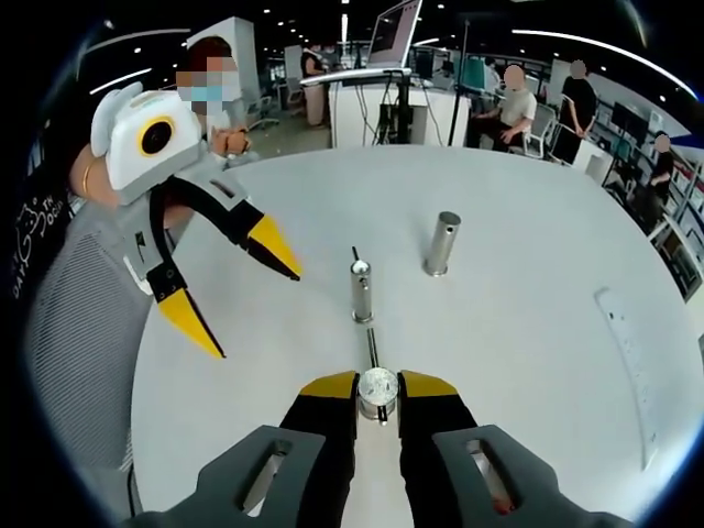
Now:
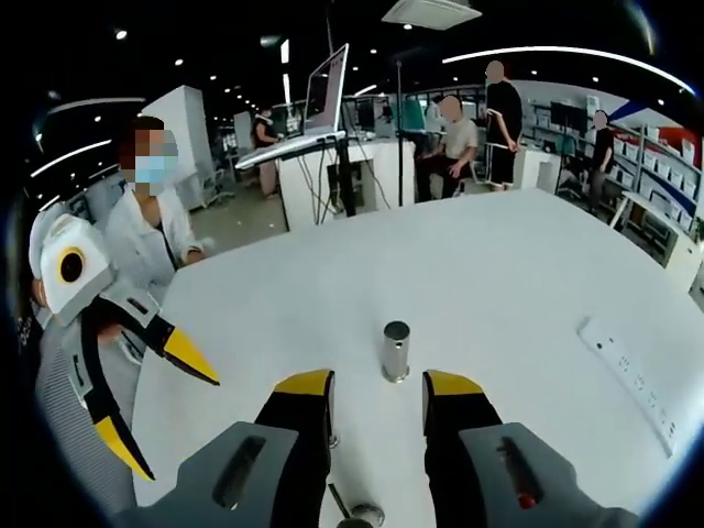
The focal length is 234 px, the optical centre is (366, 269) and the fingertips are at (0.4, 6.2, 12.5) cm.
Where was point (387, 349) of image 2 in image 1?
[436, 236]
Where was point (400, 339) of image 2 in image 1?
[452, 224]
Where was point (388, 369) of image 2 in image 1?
[430, 259]
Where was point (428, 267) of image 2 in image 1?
[475, 197]
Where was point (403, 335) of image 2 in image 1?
[455, 222]
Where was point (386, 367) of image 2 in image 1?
[428, 259]
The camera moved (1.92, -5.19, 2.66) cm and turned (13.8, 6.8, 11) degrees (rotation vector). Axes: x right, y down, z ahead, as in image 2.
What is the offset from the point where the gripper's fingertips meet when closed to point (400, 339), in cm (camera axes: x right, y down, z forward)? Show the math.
Match in image 1: (452, 224)
Lens distortion: too large to triangulate
Depth by eye ≈ 16.3 cm
Right of the camera ≈ 2.5 cm
Down from the camera ≈ 5.1 cm
Offset = (right, down, depth) - fingertips = (2.5, 5.1, 16.3) - (0.4, 6.2, 12.5) = (2.1, -1.1, 3.8) cm
Between the fingers? no
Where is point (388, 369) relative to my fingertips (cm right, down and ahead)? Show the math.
Match in image 1: (430, 259)
Lens distortion: too large to triangulate
Depth by eye ≈ 19.2 cm
Right of the camera ≈ 1.9 cm
Down from the camera ≈ 8.8 cm
Offset = (right, down, depth) - fingertips = (1.9, 8.8, 19.2) - (0.4, 6.2, 12.5) = (1.5, 2.6, 6.7) cm
Between the fingers? no
